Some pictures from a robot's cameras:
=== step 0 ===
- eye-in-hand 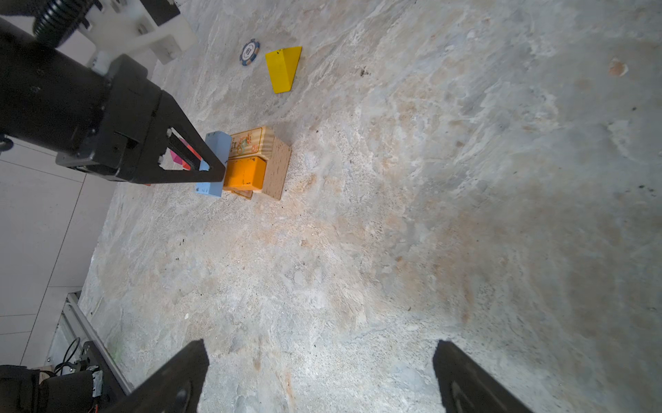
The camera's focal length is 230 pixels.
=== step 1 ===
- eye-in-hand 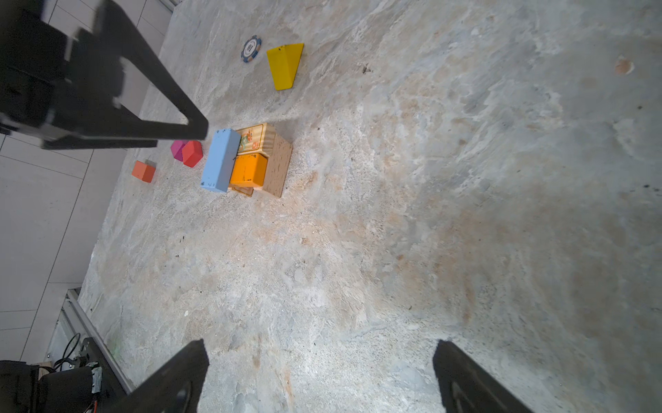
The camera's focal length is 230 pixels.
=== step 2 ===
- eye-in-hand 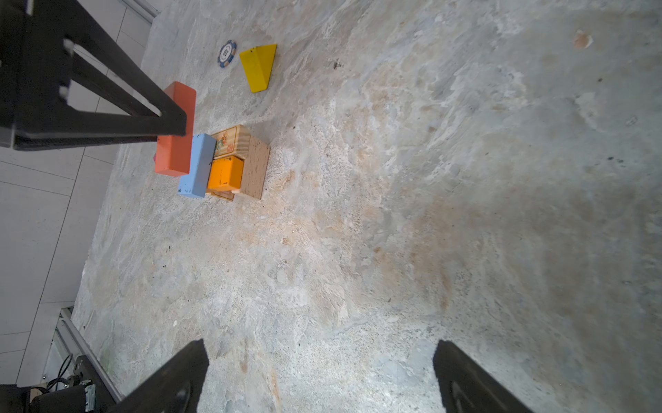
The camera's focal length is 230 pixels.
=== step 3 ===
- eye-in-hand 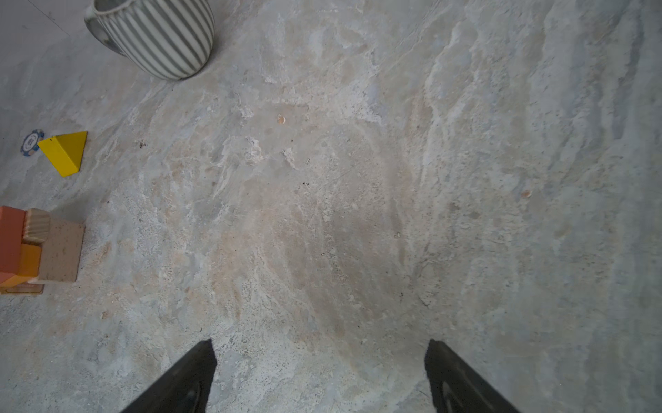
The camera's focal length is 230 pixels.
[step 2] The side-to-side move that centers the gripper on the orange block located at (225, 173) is 9.0cm to the left.
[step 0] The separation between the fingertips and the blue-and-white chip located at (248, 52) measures 40.9cm.
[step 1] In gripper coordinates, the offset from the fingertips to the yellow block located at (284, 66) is 3.7cm to the left, 11.9cm up and 26.8cm forward.
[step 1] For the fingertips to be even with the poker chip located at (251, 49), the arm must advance 36.7cm.
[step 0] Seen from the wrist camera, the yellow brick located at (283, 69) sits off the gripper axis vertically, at 11.7cm up.
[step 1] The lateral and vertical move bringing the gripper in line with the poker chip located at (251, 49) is 9.8cm to the left and 14.9cm up.
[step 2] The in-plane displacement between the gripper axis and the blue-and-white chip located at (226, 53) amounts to 13.4cm to the left and 14.3cm up.
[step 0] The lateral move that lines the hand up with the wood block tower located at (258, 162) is 5.8cm to the left.
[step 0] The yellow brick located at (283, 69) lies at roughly 28.1cm from the camera.
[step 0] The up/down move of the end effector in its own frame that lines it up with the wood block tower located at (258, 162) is 3.3cm up.
